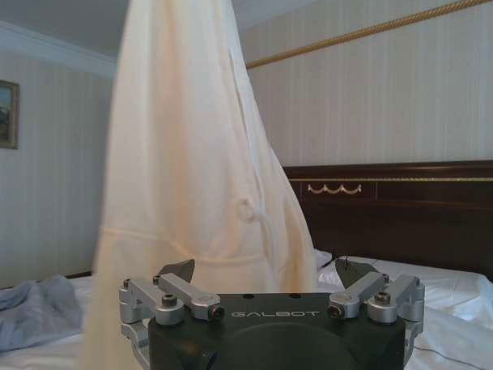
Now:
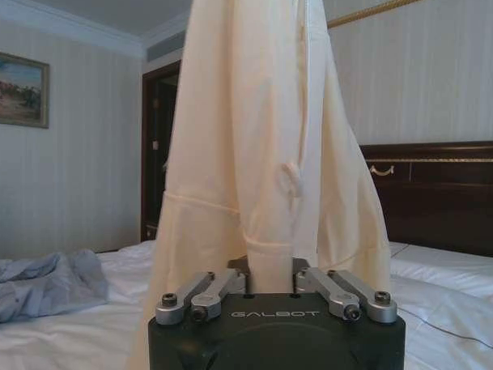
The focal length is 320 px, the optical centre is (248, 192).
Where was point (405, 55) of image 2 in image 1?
[367, 82]
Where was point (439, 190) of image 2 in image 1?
[403, 207]
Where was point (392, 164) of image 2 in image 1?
[359, 183]
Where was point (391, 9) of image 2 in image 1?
[353, 39]
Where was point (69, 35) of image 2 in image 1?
[40, 55]
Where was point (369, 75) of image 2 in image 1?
[336, 99]
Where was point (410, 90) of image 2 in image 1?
[373, 114]
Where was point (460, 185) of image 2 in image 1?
[421, 203]
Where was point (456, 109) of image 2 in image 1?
[414, 132]
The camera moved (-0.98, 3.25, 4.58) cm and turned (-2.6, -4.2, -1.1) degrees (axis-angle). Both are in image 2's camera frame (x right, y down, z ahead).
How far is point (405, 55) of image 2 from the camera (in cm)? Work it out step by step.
In image 1: (367, 82)
Lens distortion: small
Corrected for the turn = (367, 82) rotated by (2.6, 4.2, 1.1) degrees = (399, 64)
Parallax in y = 64 − 55 = 9 px, too small to triangulate
Depth ≈ 172.7 cm
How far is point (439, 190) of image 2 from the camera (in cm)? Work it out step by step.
In image 1: (403, 207)
Lens distortion: small
Corrected for the turn = (403, 207) rotated by (2.6, 4.2, 1.1) degrees = (433, 196)
Parallax in x = 433 − 439 = -6 px, too small to triangulate
Depth ≈ 158.6 cm
